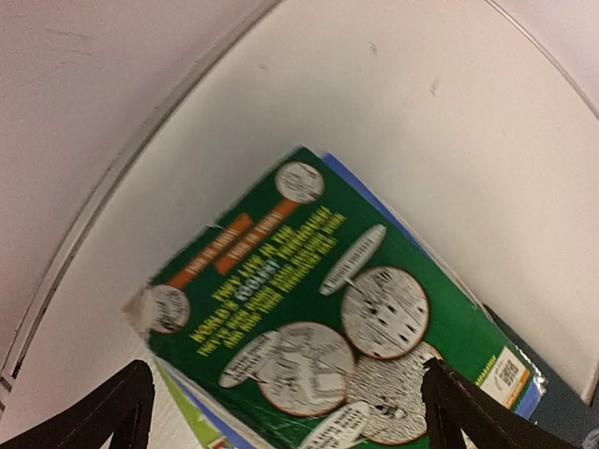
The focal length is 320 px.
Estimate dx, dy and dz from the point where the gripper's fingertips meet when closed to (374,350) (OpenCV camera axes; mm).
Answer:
(39, 10, 44)

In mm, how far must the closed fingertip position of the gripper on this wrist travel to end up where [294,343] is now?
43

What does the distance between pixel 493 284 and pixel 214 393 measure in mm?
230

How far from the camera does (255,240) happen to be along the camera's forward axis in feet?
0.496

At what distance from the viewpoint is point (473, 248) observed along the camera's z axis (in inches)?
9.05

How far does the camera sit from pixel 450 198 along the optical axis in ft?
0.764

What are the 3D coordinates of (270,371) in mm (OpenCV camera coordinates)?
(-9, 69, 131)

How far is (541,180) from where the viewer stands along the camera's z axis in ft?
0.820

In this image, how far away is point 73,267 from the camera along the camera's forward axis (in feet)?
0.635

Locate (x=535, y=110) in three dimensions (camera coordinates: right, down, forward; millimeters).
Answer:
(265, -117, 262)

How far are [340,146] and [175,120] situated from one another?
122 mm

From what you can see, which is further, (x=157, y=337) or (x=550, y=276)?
(x=550, y=276)

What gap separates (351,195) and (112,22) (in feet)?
0.523

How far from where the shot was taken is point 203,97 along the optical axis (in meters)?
0.220

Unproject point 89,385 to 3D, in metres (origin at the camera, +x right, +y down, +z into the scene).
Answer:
(-0.151, 0.124, 0.182)

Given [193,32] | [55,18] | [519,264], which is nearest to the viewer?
[55,18]

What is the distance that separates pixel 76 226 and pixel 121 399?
0.176 metres

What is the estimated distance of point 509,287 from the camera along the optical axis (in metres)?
0.230

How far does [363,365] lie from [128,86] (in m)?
0.214

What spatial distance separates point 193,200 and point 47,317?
5.88 inches

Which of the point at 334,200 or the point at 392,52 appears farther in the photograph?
the point at 392,52

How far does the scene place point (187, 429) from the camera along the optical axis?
0.188m

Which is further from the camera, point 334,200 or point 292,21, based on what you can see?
point 292,21

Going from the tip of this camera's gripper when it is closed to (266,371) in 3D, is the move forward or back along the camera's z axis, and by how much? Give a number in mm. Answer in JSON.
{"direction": "forward", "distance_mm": 38}

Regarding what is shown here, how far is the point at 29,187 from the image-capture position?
0.470ft

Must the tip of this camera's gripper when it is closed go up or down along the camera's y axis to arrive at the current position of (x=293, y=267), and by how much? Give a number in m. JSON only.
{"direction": "up", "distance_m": 0.029}

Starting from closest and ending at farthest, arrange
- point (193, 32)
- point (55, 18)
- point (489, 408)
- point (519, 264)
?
point (489, 408), point (55, 18), point (193, 32), point (519, 264)
